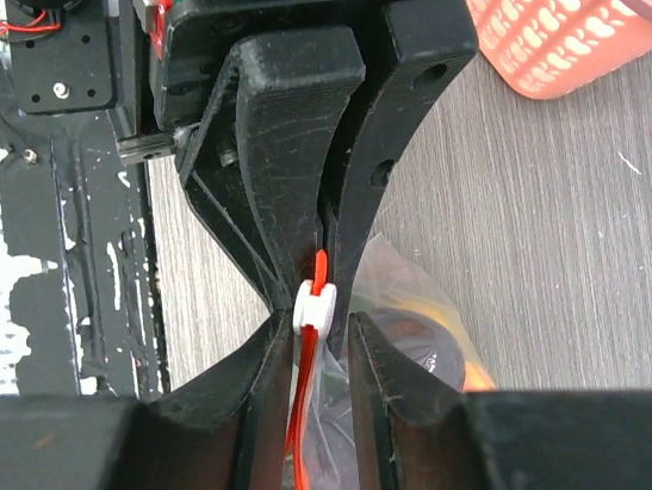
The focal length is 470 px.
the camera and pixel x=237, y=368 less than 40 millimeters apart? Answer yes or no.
no
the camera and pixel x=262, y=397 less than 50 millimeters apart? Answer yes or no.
no
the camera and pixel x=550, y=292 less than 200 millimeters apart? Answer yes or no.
no
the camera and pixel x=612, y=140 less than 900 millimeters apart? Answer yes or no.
yes
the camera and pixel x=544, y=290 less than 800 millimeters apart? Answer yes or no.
yes
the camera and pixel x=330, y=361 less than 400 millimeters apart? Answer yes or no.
yes
